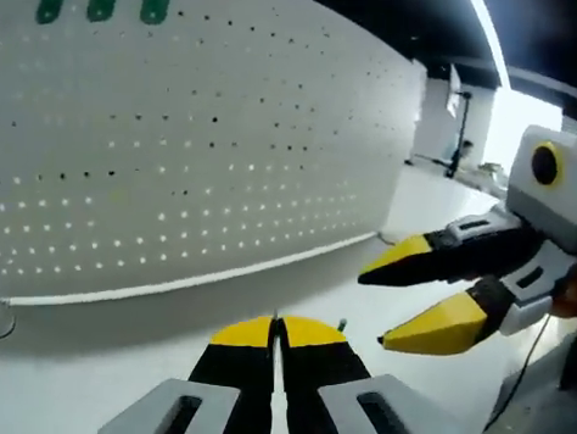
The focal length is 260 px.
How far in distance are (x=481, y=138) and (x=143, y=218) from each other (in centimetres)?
543.9

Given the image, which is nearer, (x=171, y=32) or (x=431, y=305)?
(x=171, y=32)

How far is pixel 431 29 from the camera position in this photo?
8.534ft

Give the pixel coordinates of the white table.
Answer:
[61,385]

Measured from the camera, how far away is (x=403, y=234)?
1.894 feet

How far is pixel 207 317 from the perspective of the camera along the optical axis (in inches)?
10.52

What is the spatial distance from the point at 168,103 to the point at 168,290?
218 mm

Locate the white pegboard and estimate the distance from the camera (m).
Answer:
(183, 129), 0.223 m

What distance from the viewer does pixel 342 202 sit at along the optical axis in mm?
429

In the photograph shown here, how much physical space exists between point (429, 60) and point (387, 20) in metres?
1.70

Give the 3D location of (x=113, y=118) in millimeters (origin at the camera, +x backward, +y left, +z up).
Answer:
(-177, 153, 83)

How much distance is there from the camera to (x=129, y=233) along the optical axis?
232mm

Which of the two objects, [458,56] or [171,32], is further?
[458,56]

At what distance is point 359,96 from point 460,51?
15.243 ft

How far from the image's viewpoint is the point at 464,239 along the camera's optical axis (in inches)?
5.34

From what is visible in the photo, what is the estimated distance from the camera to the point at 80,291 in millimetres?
217

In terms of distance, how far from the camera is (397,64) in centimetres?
37.2

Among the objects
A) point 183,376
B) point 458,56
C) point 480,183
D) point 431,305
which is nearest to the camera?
point 183,376

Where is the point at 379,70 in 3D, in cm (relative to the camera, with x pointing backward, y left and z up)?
(-35.0, -15.0, 23.2)
